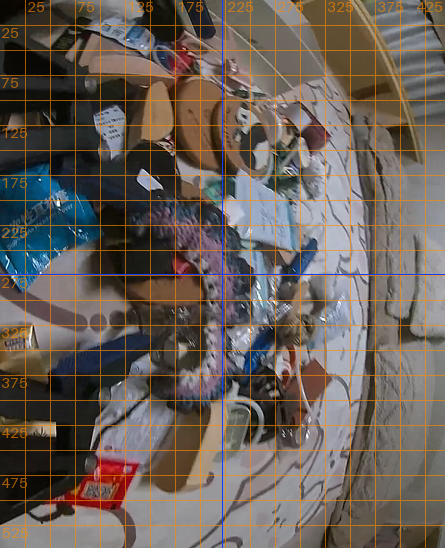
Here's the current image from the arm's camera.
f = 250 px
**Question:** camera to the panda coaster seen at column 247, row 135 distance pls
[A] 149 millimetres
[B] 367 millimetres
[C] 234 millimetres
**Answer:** C

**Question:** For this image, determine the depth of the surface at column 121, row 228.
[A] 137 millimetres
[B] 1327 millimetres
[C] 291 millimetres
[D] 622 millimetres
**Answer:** A

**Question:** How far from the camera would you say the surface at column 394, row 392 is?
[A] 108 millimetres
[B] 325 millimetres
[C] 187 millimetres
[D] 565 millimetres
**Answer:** D

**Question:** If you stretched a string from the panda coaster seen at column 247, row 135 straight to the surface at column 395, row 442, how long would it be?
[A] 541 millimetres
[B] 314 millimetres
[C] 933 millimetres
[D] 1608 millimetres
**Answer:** C

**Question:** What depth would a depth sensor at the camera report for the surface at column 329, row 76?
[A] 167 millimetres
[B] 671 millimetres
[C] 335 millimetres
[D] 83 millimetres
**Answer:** B

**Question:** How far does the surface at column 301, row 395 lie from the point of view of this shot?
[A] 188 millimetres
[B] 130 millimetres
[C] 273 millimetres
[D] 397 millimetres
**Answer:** C

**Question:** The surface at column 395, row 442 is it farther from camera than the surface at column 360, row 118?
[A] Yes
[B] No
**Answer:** B

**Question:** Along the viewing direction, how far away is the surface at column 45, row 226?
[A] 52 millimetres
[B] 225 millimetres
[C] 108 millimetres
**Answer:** C

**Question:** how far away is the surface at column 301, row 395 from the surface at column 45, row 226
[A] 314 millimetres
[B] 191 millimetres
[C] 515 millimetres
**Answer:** A

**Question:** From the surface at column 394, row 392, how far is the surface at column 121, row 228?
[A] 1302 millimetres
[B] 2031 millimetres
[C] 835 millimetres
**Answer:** C

